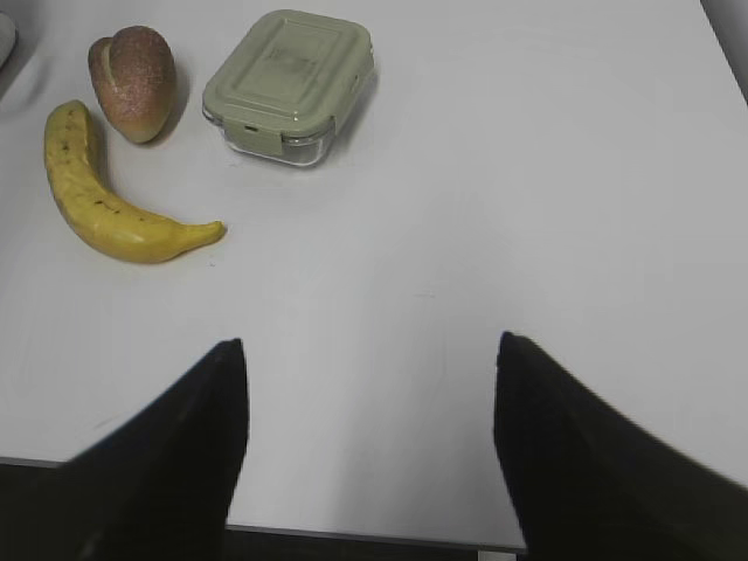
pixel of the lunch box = (290, 82)
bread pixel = (136, 80)
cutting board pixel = Not in view.
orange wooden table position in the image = No orange wooden table in this image.
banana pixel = (98, 199)
